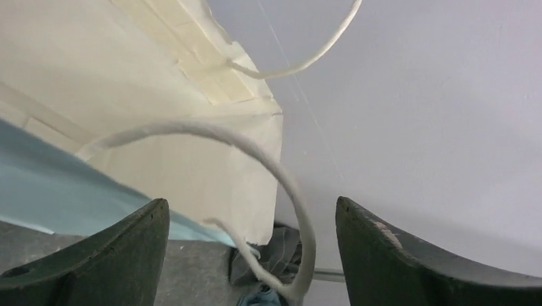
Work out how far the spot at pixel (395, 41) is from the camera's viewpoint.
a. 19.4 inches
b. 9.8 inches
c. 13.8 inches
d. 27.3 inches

c. 13.8 inches

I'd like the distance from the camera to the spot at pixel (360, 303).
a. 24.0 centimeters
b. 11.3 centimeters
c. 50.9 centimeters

b. 11.3 centimeters

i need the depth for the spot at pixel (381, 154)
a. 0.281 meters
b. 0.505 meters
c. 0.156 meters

b. 0.505 meters

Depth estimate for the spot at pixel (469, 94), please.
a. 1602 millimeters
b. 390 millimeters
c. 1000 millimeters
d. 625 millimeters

b. 390 millimeters

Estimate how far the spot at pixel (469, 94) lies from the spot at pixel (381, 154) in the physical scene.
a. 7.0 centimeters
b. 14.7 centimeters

b. 14.7 centimeters

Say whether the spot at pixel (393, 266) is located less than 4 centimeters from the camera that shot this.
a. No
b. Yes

a. No

